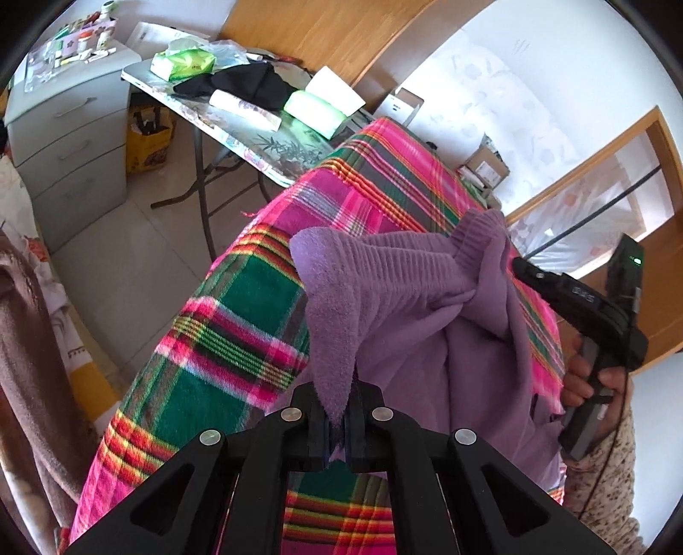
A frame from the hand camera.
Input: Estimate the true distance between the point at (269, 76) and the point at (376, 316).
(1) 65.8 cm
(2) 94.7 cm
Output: 1
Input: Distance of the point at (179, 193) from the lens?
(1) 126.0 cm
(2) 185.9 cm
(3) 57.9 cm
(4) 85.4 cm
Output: 4
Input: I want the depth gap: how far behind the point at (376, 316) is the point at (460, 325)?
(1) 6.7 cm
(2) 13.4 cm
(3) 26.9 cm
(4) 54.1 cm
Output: 1
